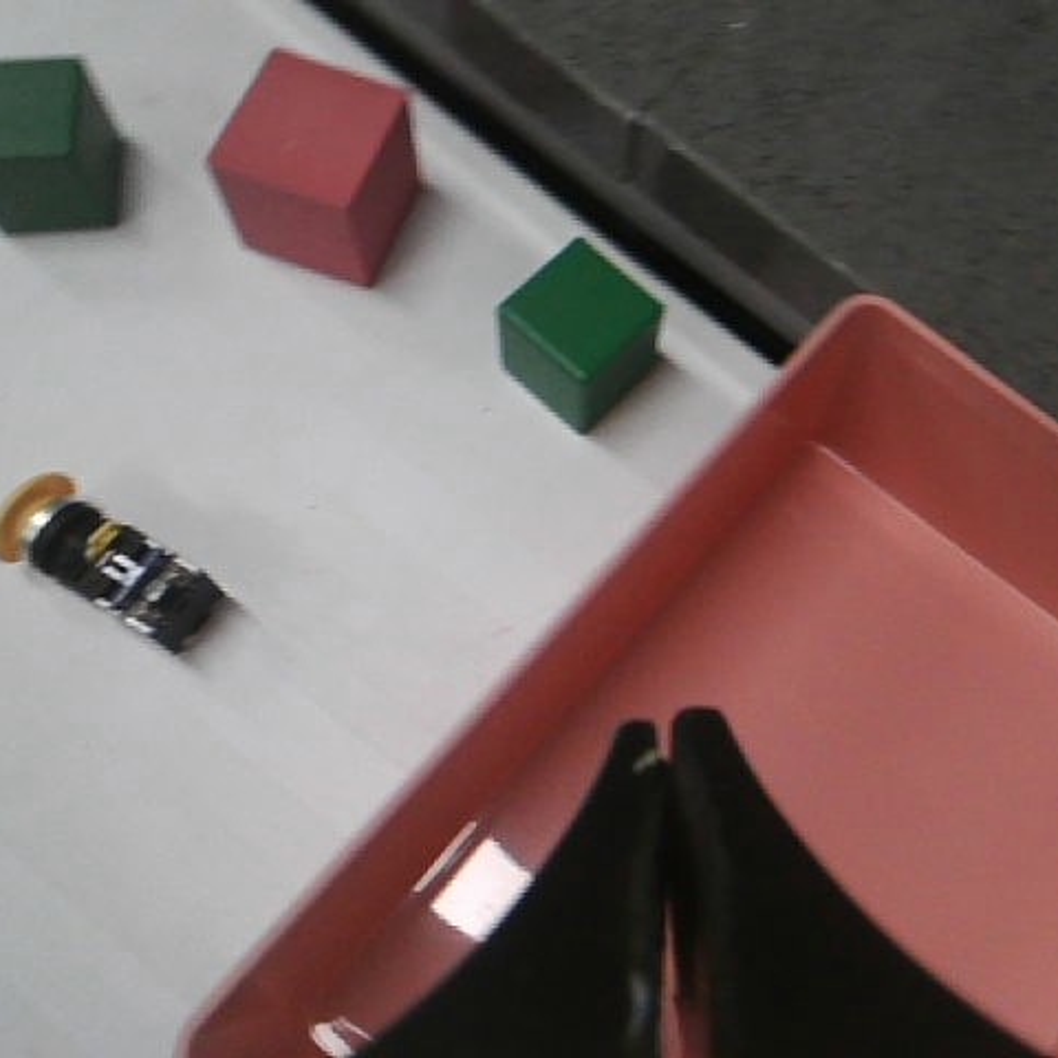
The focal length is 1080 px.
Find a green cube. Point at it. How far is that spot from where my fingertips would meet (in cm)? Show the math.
Where the fingertips would meet: at (688, 801), depth ≈ 11.7 cm
Green cube: at (576, 325), depth ≈ 42.5 cm
Ahead = object depth - fingertip depth = 42.5 - 11.7 = 30.8 cm
Right of the fingertips ≈ -3.6 cm
Down from the fingertips ≈ -10.2 cm
Total distance = √(ahead² + right² + down²) = √(30.8² + (-3.6)² + (-10.2)²) = 32.6 cm
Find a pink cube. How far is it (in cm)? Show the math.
Position in the image: (311, 164)
Edges: (221, 133), (414, 197)
Span in the image = √((414 - 221)² + (197 - 133)²) = 203 px
Real span ≈ 8.4 cm
Depth = focal length × real span / span in the image = 1080 × 8.4 / 203 = 44.7 cm
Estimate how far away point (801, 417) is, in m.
0.415
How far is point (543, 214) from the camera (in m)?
0.497
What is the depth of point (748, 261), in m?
0.426
